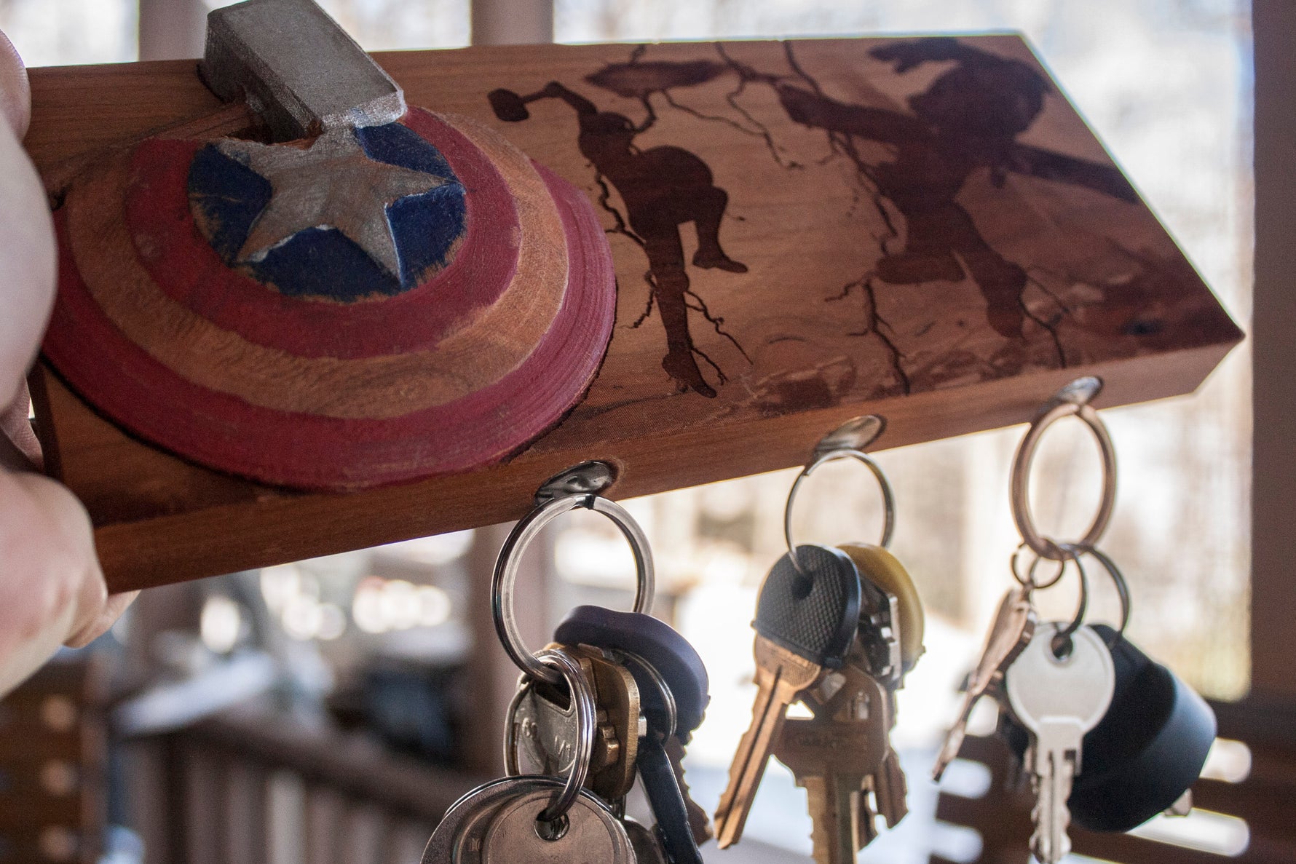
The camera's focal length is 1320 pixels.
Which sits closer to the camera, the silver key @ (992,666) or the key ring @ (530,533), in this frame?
Between the silver key @ (992,666) and the key ring @ (530,533), the lens is nearest to the key ring.
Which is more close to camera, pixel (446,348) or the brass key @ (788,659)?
Of pixel (446,348) and the brass key @ (788,659), nearest the camera position is pixel (446,348).
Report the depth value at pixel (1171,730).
From the viewpoint of this photo, pixel (1171,730) is 278 mm away.
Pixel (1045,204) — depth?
Along the camera's viewing axis, pixel (1045,204) is 276 mm out.
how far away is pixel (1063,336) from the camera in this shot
The depth of pixel (1063,336) is 255 mm.
